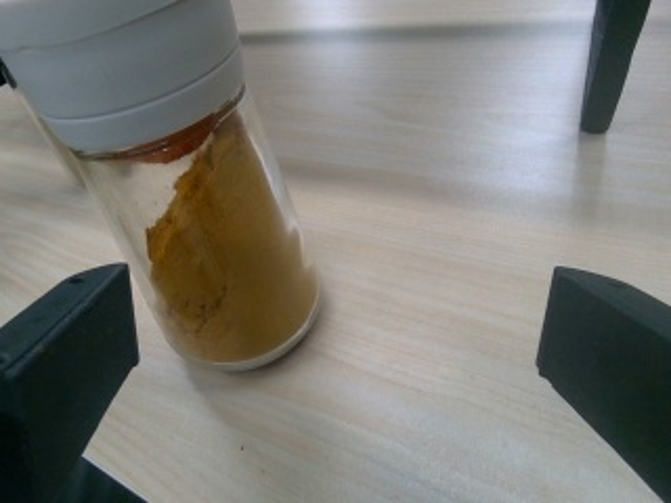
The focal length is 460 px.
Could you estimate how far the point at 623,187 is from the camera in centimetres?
19.7

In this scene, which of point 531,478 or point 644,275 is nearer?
point 531,478

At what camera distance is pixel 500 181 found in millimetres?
214

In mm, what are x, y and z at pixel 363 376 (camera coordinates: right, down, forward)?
(9, 42, 154)

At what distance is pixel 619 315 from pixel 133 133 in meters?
0.096

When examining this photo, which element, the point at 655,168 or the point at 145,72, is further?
the point at 655,168

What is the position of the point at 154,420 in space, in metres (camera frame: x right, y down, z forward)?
(-0.064, 0.059, 0.154)

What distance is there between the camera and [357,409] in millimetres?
146

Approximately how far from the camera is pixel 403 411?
0.144 m

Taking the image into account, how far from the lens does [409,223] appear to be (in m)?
0.203

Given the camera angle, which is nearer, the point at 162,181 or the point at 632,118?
the point at 162,181

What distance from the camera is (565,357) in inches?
3.50

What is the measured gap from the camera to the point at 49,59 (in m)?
0.080

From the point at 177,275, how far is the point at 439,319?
0.305ft

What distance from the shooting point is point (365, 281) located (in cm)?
18.4

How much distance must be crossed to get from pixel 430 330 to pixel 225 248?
81 millimetres

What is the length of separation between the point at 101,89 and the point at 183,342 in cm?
8.5

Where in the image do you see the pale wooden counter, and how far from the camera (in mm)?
(479,260), 182 mm

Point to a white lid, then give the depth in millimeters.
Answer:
(131, 72), 84 millimeters
